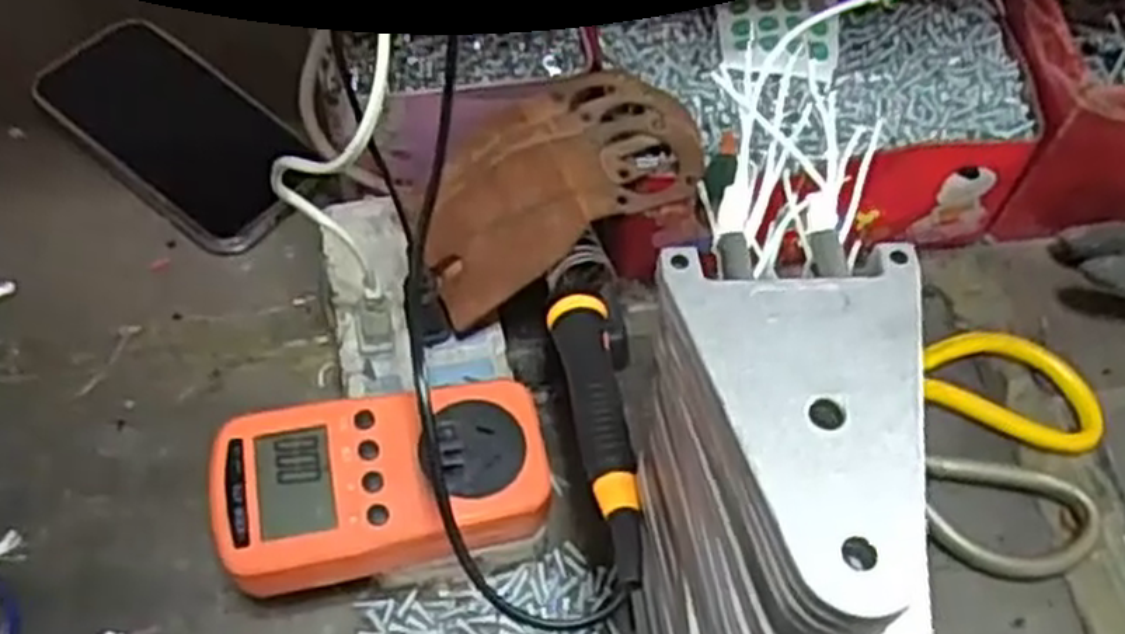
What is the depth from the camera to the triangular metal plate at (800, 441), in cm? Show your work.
Edge pixels: (882, 245), (879, 618)
Physical size parallel to the image plane ~ 9.2 cm
Apparent size = sqrt((882 - 879)**2 + (618 - 245)**2) = 373 px
Focal length ~ 1060 px
Distance from the camera = focal length * physical size / apparent size = 1060 * 9.2 / 373 = 26.1 cm
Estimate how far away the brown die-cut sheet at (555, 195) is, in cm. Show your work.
Edge pixels: (425, 260), (686, 109)
Physical size parallel to the image plane ~ 13.9 cm
Apparent size = sqrt((686 - 425)**2 + (260 - 109)**2) = 302 px
Distance from the camera = focal length * physical size / apparent size = 1060 * 13.9 / 302 = 48.8 cm
